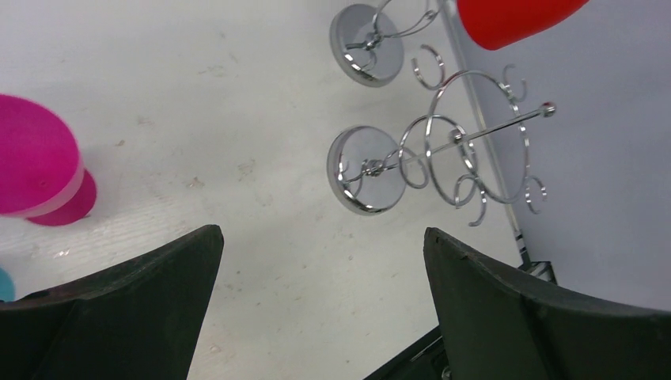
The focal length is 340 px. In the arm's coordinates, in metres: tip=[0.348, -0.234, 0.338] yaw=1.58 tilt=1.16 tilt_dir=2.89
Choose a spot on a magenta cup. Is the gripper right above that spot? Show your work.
Magenta cup: at (47, 185)
Spot straight below the gripper: (200, 252)
Error right in the image ≈ -0.129 m
Error up in the image ≈ 0.037 m
Image right, in the arm's axes = (cos(yaw), sin(yaw)) = (cos(1.58), sin(1.58)) = (-0.009, 1.000)
Image up, in the arm's axes = (-sin(yaw), cos(yaw)) = (-1.000, -0.009)
Move = error right · image right + error up · image up = -0.129 · (-0.009, 1.000) + 0.037 · (-1.000, -0.009) = (-0.036, -0.129) m
New position = tip + move = (0.348, -0.234) + (-0.036, -0.129) = (0.312, -0.363) m
Distance to move = √((-0.036)² + (-0.129)²) = 0.134 m
Lined up (within 0.02 m)? 0.134 ≥ 0.02, so no
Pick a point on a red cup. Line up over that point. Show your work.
Red cup: at (502, 21)
Spot straight below the gripper: (200, 252)
Error right in the image ≈ 0.170 m
Error up in the image ≈ 0.181 m
Image right, in the arm's axes = (cos(yaw), sin(yaw)) = (cos(1.58), sin(1.58)) = (-0.009, 1.000)
Image up, in the arm's axes = (-sin(yaw), cos(yaw)) = (-1.000, -0.009)
Move = error right · image right + error up · image up = 0.170 · (-0.009, 1.000) + 0.181 · (-1.000, -0.009) = (-0.183, 0.168) m
New position = tip + move = (0.348, -0.234) + (-0.183, 0.168) = (0.165, -0.066) m
Distance to move = √((-0.183)² + 0.168²) = 0.248 m
Lined up before moving (within 0.02 m)? 0.248 ≥ 0.02, so no
